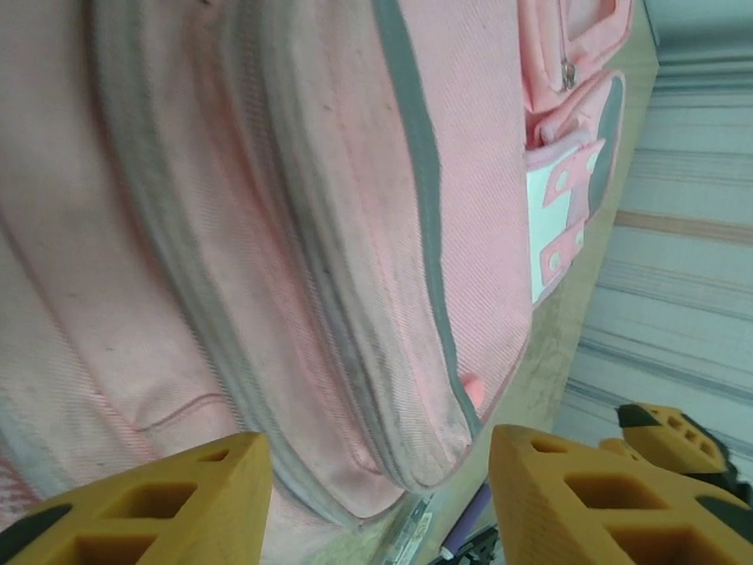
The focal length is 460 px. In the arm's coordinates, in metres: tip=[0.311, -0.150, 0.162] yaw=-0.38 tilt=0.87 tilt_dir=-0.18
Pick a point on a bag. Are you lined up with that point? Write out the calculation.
Bag: at (568, 35)
Where the gripper would land, going straight down: (216, 357)
Error right in the picture ≈ 0.205 m
Error up in the picture ≈ 0.111 m
Picture right, in the arm's axes = (cos(yaw), sin(yaw)) = (cos(-0.38), sin(-0.38)) = (0.929, -0.371)
Picture up, in the arm's axes = (-sin(yaw), cos(yaw)) = (0.371, 0.929)
Move = error right · picture right + error up · picture up = 0.205 · (0.929, -0.371) + 0.111 · (0.371, 0.929) = (0.232, 0.027) m
New position = tip + move = (0.311, -0.150) + (0.232, 0.027) = (0.543, -0.123) m
Length of the move = √(0.232² + 0.027²) = 0.234 m
Lined up (within 0.02 m)? 0.234 ≥ 0.02, so no
